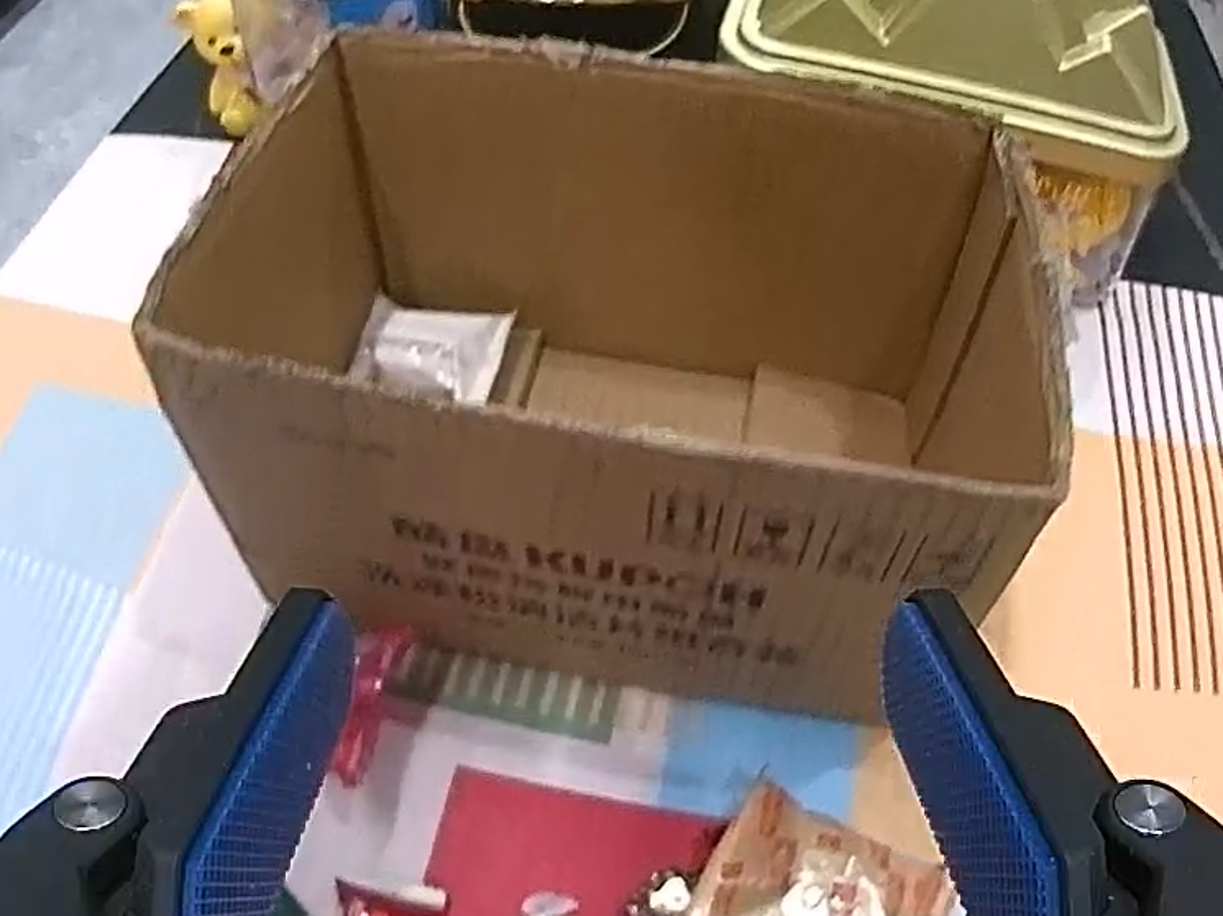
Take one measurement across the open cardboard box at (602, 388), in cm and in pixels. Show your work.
Physical size ≈ 19.7 cm
Edges: (559, 668), (653, 63)
Apparent size = sqrt((653 - 559)^2 + (668 - 63)^2) = 612 px
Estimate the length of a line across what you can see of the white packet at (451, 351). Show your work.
Physical size ≈ 5.5 cm
Edges: (365, 332), (503, 363)
Apparent size = sqrt((503 - 365)^2 + (363 - 332)^2) = 141 px
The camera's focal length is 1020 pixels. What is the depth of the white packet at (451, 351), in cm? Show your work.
Distance from the camera = focal length * physical size / apparent size = 1020 * 5.5 / 141 = 39.8 cm
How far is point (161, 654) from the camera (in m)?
0.335
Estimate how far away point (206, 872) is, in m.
0.074
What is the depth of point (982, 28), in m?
0.375
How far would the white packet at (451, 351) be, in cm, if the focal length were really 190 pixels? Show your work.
Distance from the camera = focal length * physical size / apparent size = 190 * 5.5 / 141 = 7.4 cm
